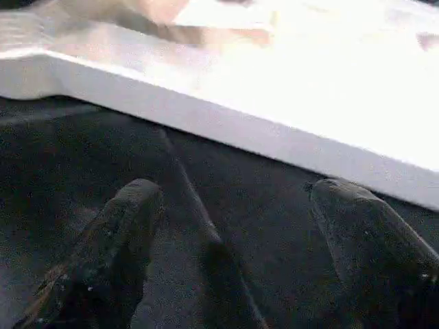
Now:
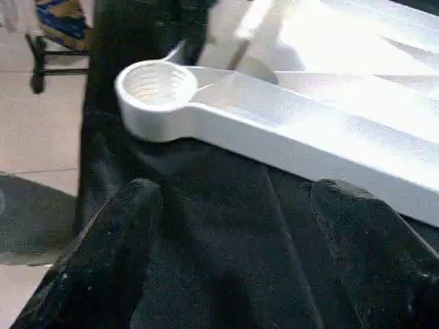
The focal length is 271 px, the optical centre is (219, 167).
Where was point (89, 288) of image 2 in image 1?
on the gripper
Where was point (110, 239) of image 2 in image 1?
on the gripper
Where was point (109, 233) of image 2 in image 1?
on the gripper
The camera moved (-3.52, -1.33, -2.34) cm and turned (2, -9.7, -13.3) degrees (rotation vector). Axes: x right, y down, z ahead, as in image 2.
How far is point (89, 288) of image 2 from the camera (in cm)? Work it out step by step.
In image 1: it moves with the camera, so can't triangulate
Depth by eye ≈ 5.6 cm
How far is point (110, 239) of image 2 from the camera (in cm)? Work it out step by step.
In image 1: it moves with the camera, so can't triangulate
Depth by eye ≈ 6.6 cm
